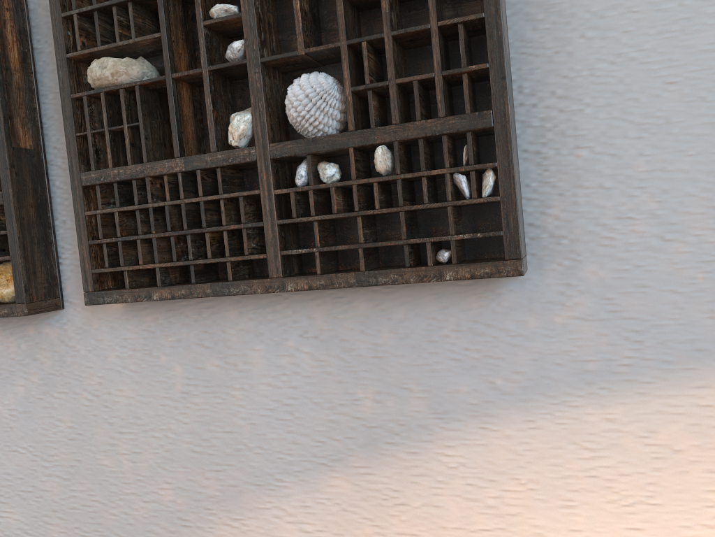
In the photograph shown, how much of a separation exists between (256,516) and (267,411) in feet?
0.39

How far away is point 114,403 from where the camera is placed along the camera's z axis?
0.74 meters

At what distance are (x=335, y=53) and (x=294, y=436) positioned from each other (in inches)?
15.6

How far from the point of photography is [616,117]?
1.82ft

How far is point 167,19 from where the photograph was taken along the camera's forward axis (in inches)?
24.6

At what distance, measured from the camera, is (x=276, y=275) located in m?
0.60

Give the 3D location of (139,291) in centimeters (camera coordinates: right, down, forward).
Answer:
(-23, 3, 65)

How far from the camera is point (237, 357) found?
685 millimetres

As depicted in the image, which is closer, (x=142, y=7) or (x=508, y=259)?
(x=508, y=259)

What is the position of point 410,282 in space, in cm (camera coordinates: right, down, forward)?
(5, 2, 56)

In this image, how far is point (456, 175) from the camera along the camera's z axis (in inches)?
21.5

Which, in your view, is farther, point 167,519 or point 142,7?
point 167,519

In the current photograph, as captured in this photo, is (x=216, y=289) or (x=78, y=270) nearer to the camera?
(x=216, y=289)

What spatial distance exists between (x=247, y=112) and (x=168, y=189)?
12 centimetres

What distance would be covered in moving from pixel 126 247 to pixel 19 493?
383mm

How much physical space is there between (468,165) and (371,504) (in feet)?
1.17

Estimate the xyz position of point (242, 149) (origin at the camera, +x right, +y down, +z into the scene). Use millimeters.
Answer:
(-112, -112, 604)

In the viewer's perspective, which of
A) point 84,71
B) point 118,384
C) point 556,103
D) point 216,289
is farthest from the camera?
point 118,384

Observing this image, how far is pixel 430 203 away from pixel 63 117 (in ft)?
1.34

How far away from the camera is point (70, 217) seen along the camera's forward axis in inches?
29.7

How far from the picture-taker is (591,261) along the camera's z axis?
57 cm

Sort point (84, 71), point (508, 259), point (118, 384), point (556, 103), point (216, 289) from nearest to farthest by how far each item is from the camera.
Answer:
1. point (508, 259)
2. point (556, 103)
3. point (216, 289)
4. point (84, 71)
5. point (118, 384)

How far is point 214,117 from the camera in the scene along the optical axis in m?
0.61
